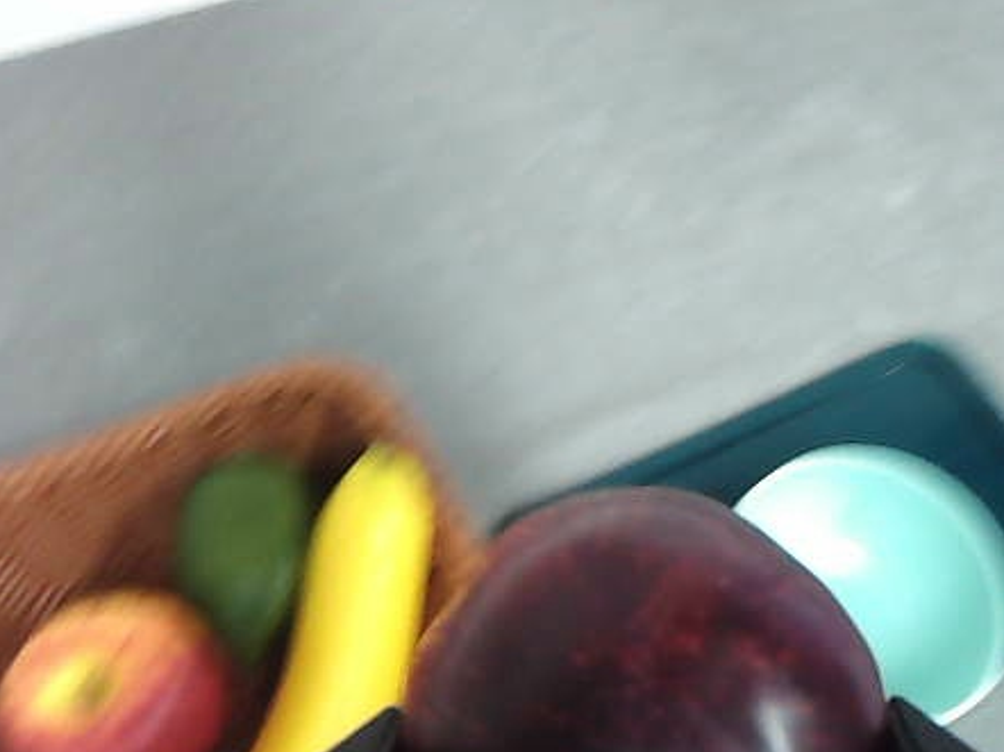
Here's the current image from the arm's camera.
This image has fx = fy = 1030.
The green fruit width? About 1.8 inches
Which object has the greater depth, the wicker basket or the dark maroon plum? The wicker basket
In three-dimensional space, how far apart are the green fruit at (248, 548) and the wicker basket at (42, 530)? About 3.2 inches
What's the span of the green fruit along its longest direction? About 2.9 inches
